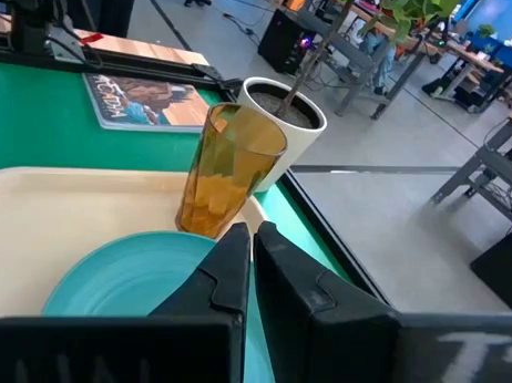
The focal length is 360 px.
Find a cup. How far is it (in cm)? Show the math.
Pixel: (254, 134)
Opposite edges: (193, 162), (259, 182)
Apparent span = √((259 - 193)² + (182 - 162)²) = 69 px
True span ≈ 7.1 cm
Depth = focal length · true span / apparent span = 360 · 7.1 / 69 = 37.0 cm
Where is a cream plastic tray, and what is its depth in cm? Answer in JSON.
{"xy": [34, 216], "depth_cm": 37.5}
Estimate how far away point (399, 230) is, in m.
2.189
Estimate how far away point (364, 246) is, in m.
1.948
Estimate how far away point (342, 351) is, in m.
0.046
